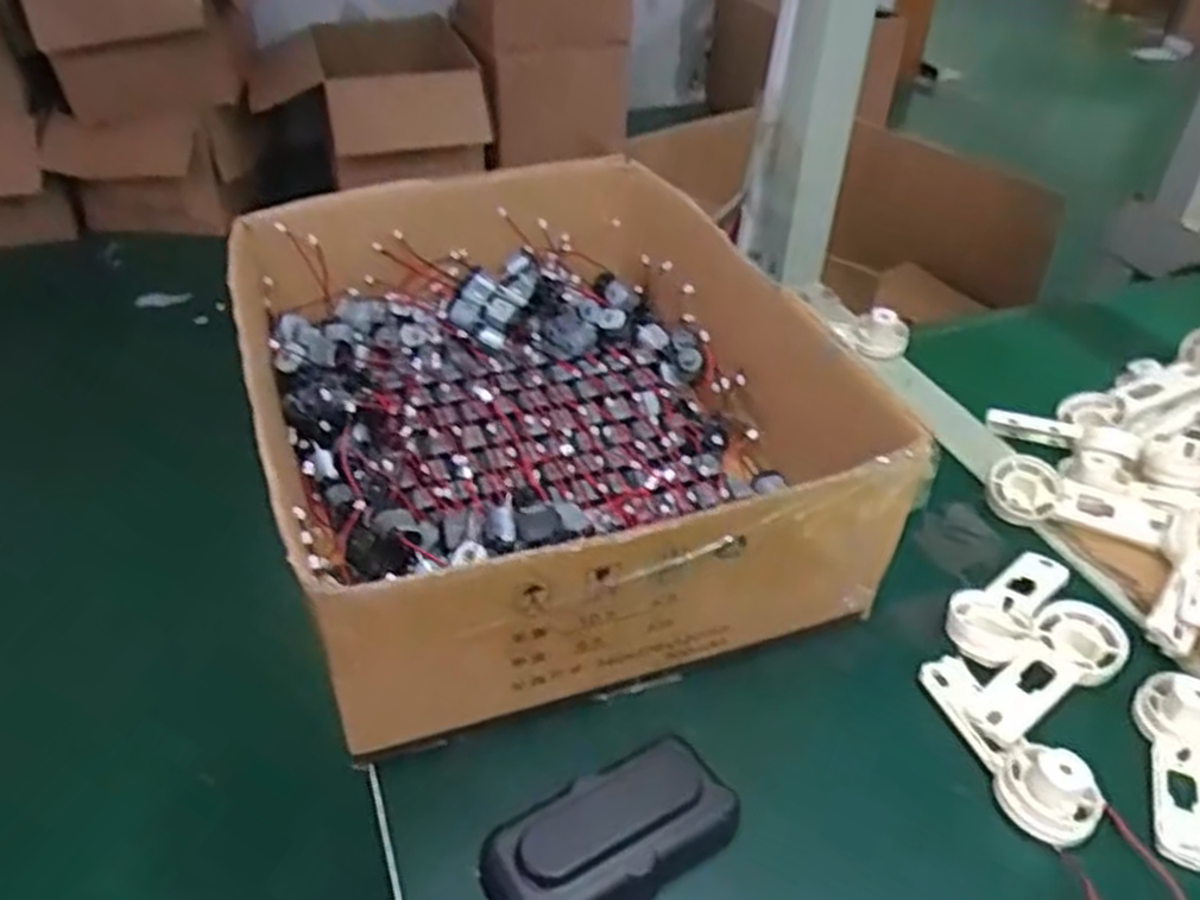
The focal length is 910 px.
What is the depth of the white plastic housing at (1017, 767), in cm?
41.5
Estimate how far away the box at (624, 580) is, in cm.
54.1
